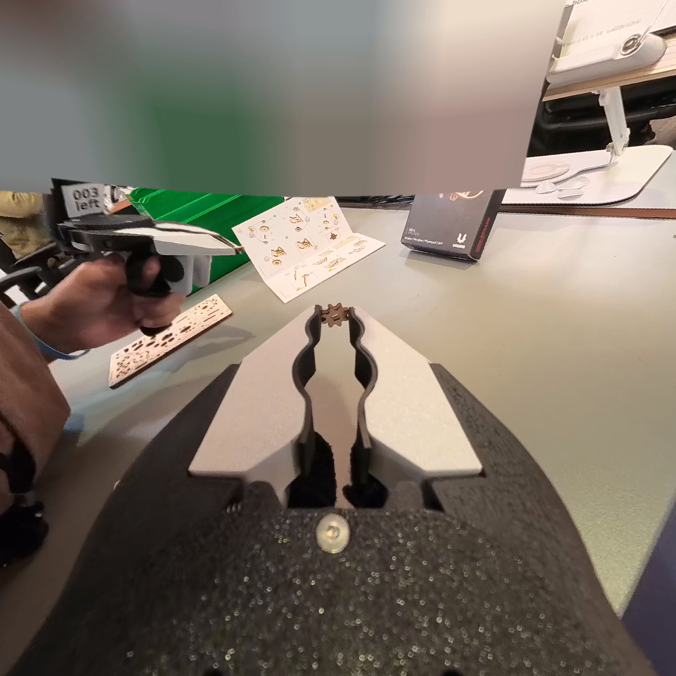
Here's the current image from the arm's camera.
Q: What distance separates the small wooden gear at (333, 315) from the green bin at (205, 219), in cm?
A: 40.3 cm
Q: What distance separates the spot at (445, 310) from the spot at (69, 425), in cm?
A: 41.2 cm
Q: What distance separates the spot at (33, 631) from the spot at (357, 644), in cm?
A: 25.2 cm
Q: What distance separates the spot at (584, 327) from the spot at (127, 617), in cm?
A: 26.2 cm
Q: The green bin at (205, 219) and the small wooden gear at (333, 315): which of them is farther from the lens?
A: the green bin
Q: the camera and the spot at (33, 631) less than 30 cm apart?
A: yes
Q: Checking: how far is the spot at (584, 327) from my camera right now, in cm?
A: 19.9 cm
